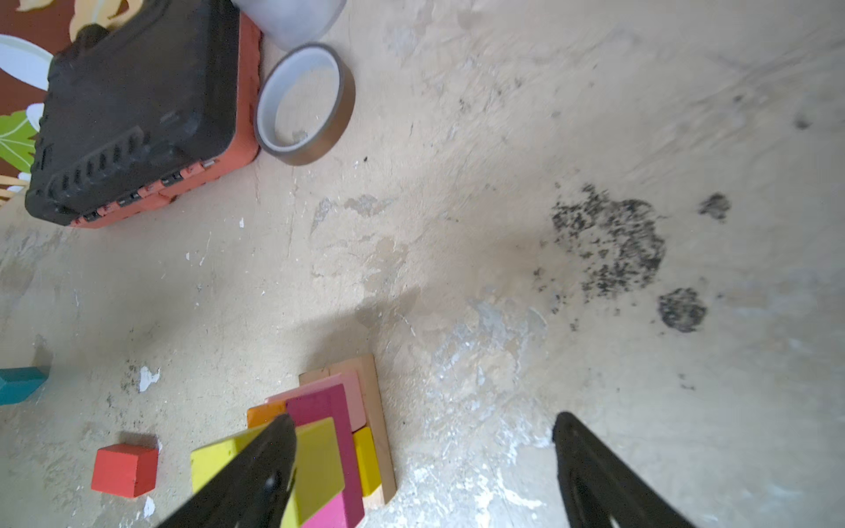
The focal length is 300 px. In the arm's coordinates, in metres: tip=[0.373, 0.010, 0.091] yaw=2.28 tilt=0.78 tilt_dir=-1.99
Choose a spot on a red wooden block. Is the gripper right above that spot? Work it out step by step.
Red wooden block: at (124, 464)
Going straight down, the gripper lands at: (474, 388)
Gap right in the image ≈ -0.290 m
Gap up in the image ≈ -0.070 m
Image right, in the arm's axes = (cos(yaw), sin(yaw)) = (cos(2.28), sin(2.28)) = (-0.651, 0.759)
Image up, in the arm's axes = (-sin(yaw), cos(yaw)) = (-0.759, -0.651)
Move = gap right × image right + gap up × image up = -0.290 × (-0.651, 0.759) + (-0.070) × (-0.759, -0.651) = (0.242, -0.175) m
New position = tip + move = (0.373, 0.010) + (0.242, -0.175) = (0.615, -0.165) m
Length of the move = √(0.242² + (-0.175)²) = 0.299 m
Lined up (within 0.02 m)? 0.299 ≥ 0.02, so no
